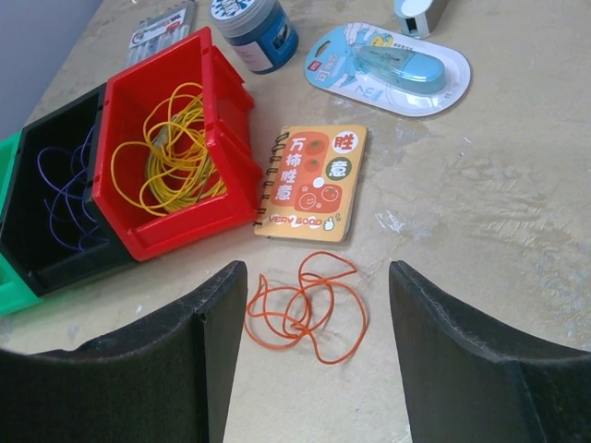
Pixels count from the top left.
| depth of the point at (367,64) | 34.8 cm |
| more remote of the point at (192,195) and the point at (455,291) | The point at (192,195) |
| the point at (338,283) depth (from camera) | 29.2 cm |
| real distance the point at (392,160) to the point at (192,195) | 18.1 cm |
